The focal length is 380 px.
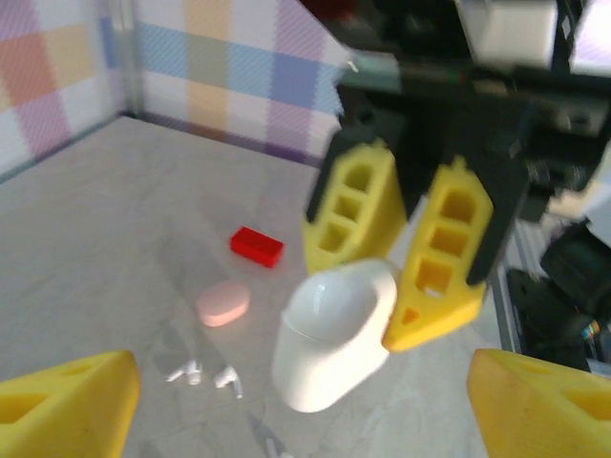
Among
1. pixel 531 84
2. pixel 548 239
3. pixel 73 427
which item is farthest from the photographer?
pixel 548 239

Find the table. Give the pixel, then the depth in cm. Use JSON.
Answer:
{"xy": [106, 219], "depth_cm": 50.8}

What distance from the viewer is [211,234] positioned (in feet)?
1.693

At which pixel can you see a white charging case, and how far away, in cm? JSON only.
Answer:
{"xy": [334, 336], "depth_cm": 9.9}

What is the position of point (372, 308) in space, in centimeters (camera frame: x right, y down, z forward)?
(2.1, 2.2, 10.7)

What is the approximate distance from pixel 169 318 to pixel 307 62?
49.9 cm

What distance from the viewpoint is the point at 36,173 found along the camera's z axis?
56.6cm

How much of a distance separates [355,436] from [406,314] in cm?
26.4

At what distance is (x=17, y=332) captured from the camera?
36.5 centimetres

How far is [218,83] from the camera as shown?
28.99 inches

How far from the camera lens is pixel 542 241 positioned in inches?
24.12

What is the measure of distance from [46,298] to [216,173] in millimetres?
318

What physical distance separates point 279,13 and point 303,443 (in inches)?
25.02

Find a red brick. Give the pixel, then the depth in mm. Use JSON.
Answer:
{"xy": [256, 246], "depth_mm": 476}

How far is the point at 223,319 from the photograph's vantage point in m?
0.396

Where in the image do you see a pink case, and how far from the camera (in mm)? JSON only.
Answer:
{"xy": [224, 301], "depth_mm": 399}

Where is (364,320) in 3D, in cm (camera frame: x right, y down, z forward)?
(1.8, 2.5, 10.4)

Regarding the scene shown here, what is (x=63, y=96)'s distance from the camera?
63.1cm

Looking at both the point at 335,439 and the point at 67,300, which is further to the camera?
the point at 67,300

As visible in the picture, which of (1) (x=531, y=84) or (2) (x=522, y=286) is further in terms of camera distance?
(2) (x=522, y=286)

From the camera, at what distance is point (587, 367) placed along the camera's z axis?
41.8 cm
